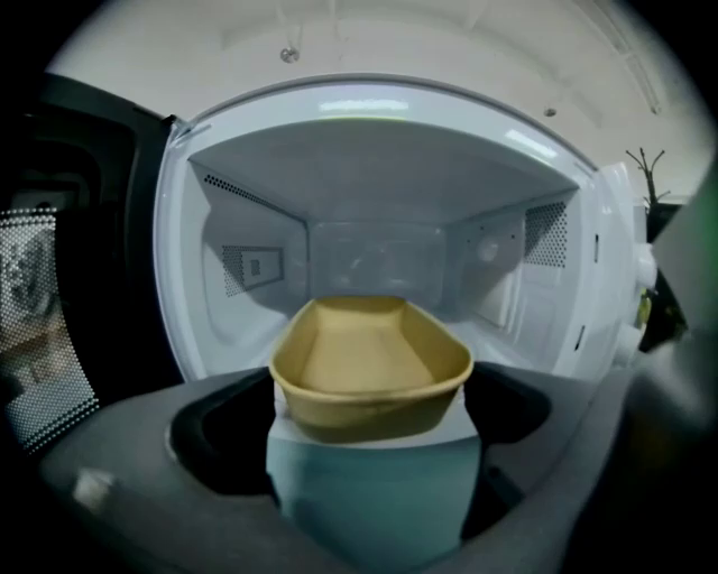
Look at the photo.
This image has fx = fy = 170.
[INFO] camera-to-spot at (273, 260) distance: 24 centimetres.
[INFO] Distance (the spot at (432, 276), the spot at (488, 255)): 17 centimetres.
[INFO] distance from the spot at (395, 233) to the spot at (472, 321): 23 centimetres.
